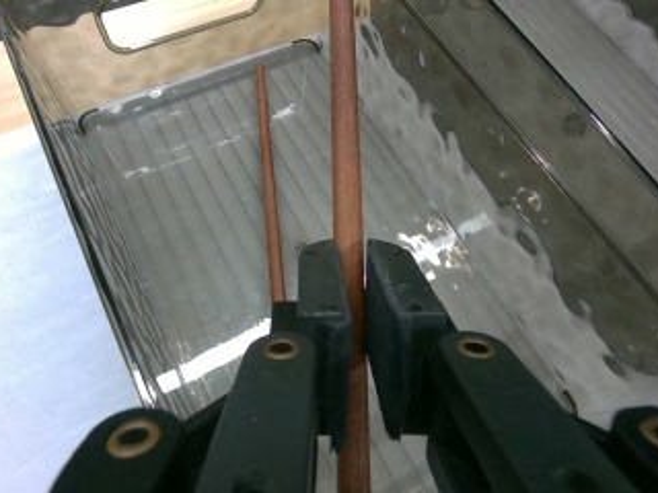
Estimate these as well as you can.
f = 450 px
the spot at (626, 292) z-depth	15 cm
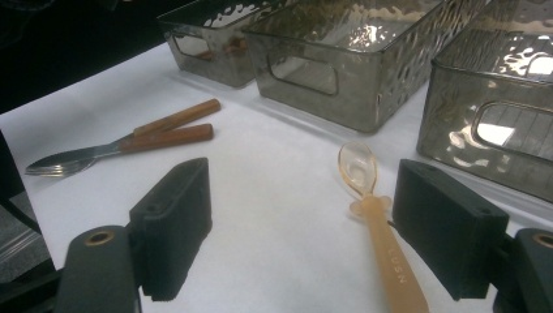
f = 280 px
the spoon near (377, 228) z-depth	17 cm
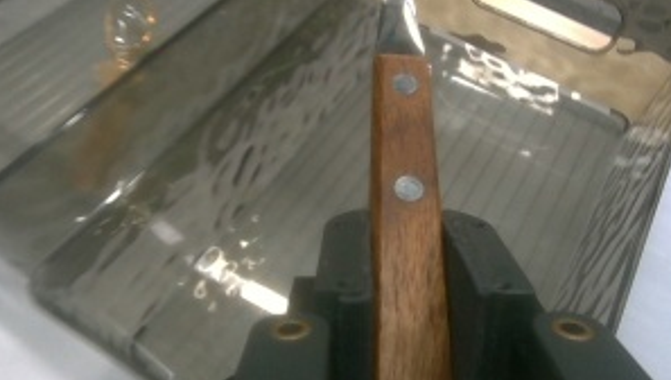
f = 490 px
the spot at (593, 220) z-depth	24 cm
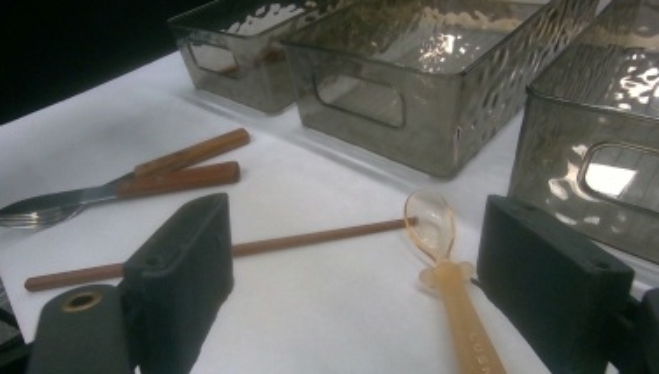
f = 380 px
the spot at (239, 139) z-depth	33 cm
